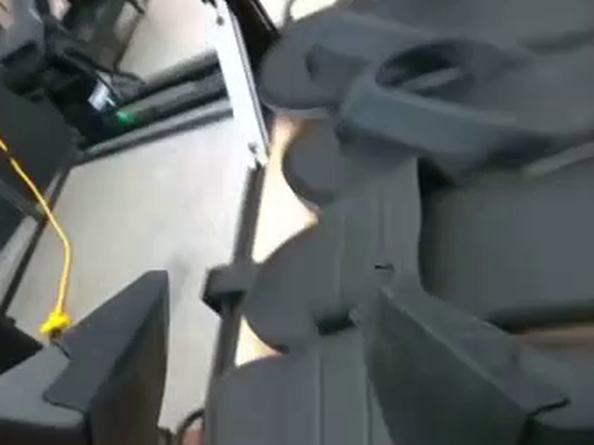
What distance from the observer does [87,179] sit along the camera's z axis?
7.583 ft

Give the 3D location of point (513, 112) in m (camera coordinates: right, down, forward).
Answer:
(0.134, -0.070, 0.382)

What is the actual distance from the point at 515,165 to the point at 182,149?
1.838 metres

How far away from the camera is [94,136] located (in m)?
0.671

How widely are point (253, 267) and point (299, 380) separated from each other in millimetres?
130

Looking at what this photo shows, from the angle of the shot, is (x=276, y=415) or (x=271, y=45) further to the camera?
(x=271, y=45)

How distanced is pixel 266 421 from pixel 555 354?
15.0 cm

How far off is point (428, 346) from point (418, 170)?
276 millimetres

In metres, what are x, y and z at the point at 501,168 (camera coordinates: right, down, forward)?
(0.119, -0.033, 0.362)

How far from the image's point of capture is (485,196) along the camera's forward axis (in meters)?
0.352

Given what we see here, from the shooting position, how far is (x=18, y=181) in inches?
89.98

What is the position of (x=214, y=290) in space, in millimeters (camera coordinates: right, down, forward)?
(-65, 52, 439)

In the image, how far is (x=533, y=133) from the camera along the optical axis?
0.357 m

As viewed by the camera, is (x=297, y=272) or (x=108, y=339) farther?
(x=297, y=272)

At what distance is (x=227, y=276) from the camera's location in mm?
440

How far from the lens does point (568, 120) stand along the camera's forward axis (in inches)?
14.18

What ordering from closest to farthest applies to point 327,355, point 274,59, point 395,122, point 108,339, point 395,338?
point 108,339, point 395,338, point 327,355, point 395,122, point 274,59

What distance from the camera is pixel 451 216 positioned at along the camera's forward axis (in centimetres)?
35.4

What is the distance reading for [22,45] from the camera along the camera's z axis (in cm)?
56.3

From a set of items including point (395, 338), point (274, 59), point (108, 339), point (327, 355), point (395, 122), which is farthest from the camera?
point (274, 59)

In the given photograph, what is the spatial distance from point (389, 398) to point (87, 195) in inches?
91.33

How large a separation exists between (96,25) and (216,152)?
1342 mm
